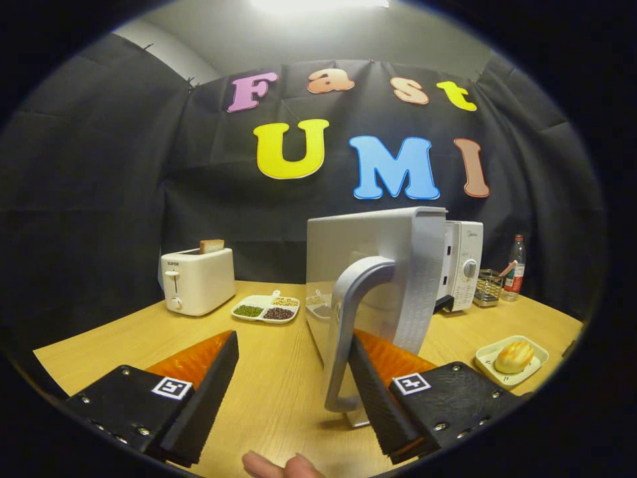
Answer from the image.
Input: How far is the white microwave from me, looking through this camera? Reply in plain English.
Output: The camera is separated from the white microwave by 16.4 in.
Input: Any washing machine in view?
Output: No
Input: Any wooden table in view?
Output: Yes
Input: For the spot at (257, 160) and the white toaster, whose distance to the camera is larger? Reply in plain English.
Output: Ranking the spot at (257, 160) and the white toaster by depth, the farther comes out as the spot at (257, 160).
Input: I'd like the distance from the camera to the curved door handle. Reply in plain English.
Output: In camera coordinates, the curved door handle has a depth of 4.8 in.
